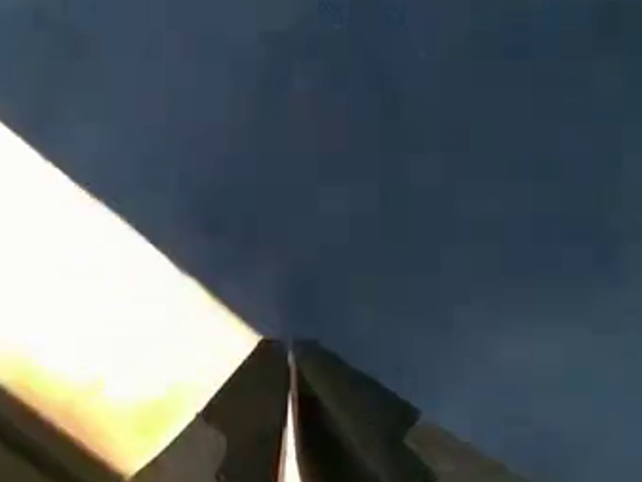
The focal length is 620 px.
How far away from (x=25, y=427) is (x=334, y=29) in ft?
0.386

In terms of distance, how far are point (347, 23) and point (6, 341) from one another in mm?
106

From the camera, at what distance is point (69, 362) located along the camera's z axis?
140 mm

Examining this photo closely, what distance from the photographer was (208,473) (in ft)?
0.191

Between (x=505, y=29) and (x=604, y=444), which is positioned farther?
(x=604, y=444)

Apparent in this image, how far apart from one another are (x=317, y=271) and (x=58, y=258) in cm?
5.5

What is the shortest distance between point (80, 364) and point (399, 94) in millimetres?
95

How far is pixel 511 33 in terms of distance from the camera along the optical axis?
3.74 inches

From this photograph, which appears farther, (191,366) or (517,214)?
(191,366)

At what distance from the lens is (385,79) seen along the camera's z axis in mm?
100

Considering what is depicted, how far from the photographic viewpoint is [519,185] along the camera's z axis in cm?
10.6

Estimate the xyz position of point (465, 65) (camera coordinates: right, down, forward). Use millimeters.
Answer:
(21, -26, 98)

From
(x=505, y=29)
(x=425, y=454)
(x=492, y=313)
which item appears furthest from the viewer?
(x=492, y=313)

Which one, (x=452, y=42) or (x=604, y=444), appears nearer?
(x=452, y=42)

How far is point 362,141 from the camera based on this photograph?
0.105 meters

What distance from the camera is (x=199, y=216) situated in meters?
0.116

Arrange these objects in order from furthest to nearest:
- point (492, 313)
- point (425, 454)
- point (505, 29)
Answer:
point (492, 313), point (505, 29), point (425, 454)

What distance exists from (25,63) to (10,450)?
92mm

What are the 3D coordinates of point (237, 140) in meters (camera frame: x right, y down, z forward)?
(-0.015, -0.018, 0.107)

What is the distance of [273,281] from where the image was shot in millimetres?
121

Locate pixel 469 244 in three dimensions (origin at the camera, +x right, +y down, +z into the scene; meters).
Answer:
(0.025, 0.001, 0.113)

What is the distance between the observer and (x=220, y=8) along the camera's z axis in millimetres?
96
